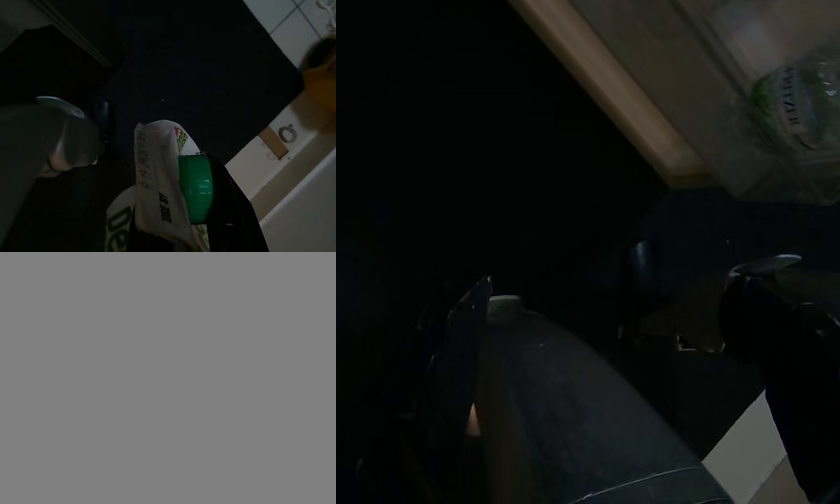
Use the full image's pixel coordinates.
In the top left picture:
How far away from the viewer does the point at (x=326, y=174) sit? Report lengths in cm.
Close to 61.9 cm.
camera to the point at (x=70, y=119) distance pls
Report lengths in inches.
The camera is 11.1 in from the point at (x=70, y=119).
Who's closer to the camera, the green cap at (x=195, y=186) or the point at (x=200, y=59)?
The green cap at (x=195, y=186) sits closer.
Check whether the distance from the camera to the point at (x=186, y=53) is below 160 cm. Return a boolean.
true
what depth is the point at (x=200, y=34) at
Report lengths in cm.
Looks like 66.1 cm.
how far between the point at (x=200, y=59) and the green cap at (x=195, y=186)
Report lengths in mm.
About 642 mm apart.
